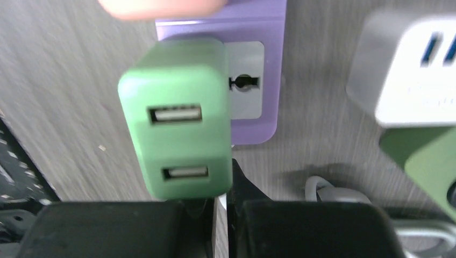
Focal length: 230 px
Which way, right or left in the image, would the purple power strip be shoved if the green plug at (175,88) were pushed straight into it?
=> right
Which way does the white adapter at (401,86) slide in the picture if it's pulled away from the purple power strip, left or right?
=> right
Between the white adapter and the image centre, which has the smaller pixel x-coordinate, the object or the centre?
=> the centre
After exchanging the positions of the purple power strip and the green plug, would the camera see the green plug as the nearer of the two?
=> no
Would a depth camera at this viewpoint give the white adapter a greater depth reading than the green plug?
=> yes
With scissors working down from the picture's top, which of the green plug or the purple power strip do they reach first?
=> the purple power strip
